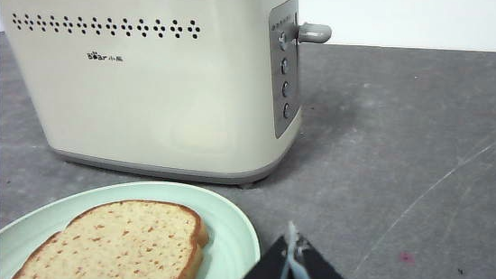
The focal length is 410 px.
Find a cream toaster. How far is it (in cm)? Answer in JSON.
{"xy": [160, 87], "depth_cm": 31.9}
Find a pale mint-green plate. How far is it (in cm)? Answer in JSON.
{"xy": [233, 232], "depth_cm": 30.7}
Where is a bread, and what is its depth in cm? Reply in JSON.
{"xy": [96, 267], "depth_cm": 26.7}
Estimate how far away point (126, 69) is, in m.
0.317
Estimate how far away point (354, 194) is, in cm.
36.3
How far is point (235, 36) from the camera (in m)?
0.293
